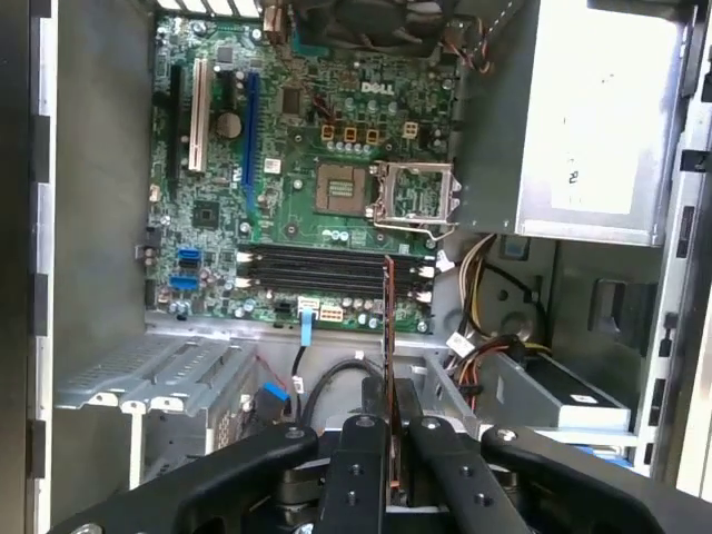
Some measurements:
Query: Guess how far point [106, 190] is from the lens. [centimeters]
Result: 30.6
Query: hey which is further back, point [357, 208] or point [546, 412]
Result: point [357, 208]
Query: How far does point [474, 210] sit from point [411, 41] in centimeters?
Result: 12.1
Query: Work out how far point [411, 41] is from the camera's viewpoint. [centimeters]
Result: 29.0
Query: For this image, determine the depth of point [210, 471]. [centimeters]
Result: 9.3
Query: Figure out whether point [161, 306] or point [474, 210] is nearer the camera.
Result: point [474, 210]
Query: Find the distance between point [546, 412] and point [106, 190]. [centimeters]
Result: 32.4
